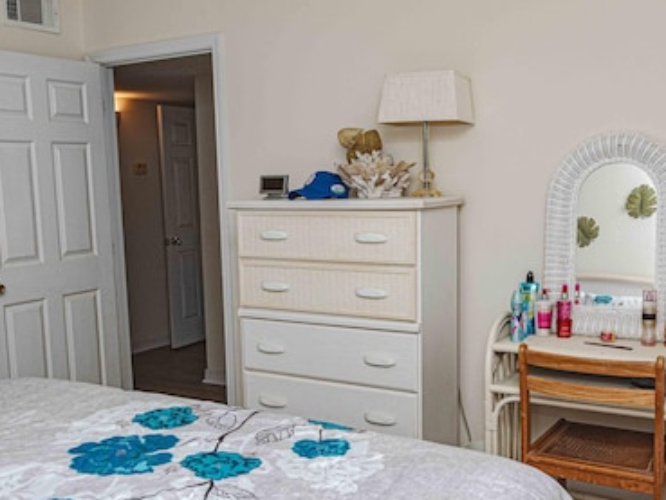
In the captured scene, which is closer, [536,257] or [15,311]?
[536,257]

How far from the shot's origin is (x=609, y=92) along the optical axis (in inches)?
110

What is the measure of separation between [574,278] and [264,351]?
129cm

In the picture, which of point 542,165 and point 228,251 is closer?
point 542,165

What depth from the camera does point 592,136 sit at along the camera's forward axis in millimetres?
2824

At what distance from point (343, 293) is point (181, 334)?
12.8ft

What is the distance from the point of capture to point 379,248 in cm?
284

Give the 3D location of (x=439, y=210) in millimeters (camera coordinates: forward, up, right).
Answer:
(2909, 154, 414)

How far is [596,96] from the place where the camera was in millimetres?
2816

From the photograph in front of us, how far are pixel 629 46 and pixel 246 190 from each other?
1833 mm

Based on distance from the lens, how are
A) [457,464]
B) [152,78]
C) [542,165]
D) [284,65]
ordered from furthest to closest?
[152,78] → [284,65] → [542,165] → [457,464]

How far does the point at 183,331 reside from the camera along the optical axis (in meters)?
6.56

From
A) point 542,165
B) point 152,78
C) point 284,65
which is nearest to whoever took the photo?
point 542,165

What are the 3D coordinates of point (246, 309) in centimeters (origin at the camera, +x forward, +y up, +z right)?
(321, -26, -37)

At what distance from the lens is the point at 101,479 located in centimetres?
165

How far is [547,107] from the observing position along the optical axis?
9.55 feet

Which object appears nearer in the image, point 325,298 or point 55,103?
point 325,298

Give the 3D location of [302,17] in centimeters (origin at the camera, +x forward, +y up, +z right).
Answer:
(343, 106, -14)

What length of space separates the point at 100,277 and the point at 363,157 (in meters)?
1.73

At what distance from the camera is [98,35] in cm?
405

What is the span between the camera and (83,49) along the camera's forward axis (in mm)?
4106

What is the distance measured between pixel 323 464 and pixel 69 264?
8.19 feet

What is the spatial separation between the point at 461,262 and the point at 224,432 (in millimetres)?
1508
